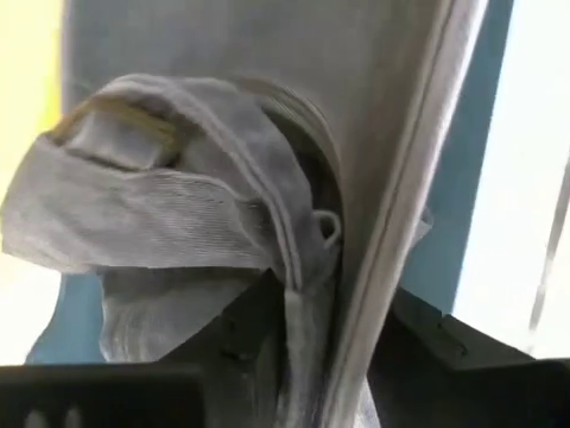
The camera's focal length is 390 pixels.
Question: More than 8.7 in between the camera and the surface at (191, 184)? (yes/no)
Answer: No

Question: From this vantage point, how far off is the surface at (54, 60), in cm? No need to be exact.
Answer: 23 cm

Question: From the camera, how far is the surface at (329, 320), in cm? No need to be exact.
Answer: 9 cm

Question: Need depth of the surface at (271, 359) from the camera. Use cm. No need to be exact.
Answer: 7 cm

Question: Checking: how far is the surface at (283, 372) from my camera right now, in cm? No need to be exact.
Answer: 9 cm

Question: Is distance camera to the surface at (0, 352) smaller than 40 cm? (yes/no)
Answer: Yes

